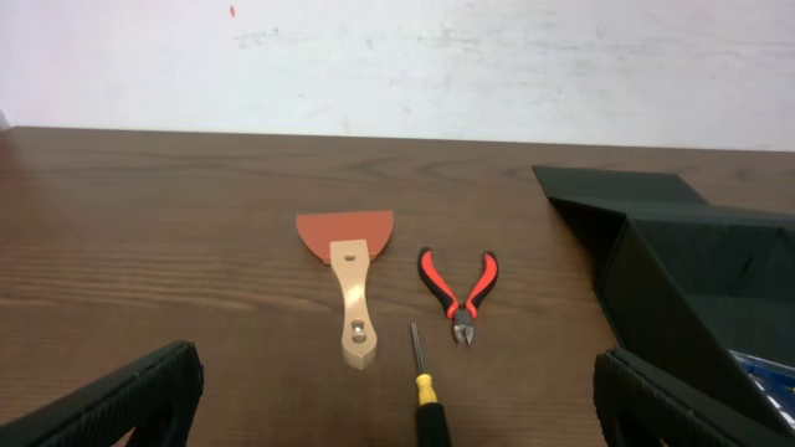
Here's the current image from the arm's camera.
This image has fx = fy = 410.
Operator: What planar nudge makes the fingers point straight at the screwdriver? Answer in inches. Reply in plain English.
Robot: 0.8 inches to the right and 5.5 inches down, then it's aligned.
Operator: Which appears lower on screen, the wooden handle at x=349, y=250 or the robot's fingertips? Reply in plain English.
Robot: In the shot, the robot's fingertips appear lower than the wooden handle at x=349, y=250.
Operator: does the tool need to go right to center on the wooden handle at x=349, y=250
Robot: No
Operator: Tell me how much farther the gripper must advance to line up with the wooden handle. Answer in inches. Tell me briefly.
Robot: Something like 9.7 inches.
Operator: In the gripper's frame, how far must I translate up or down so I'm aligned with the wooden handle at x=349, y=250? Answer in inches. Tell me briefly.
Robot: Shift 4.3 inches down.
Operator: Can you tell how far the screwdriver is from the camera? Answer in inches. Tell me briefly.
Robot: The screwdriver sits about 9.4 inches away.
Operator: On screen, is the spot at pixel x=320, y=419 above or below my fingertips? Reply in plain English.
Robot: The spot at pixel x=320, y=419 appears below the fingertips in the image.
